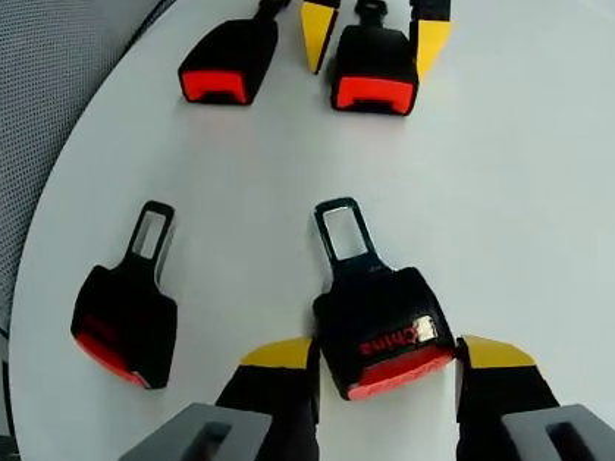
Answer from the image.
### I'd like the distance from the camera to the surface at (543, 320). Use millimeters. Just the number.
127

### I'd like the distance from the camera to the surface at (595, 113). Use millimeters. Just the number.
181

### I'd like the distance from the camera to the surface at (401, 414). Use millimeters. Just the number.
118

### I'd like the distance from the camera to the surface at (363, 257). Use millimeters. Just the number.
135

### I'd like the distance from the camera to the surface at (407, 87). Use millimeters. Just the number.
153

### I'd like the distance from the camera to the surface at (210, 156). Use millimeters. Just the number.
172

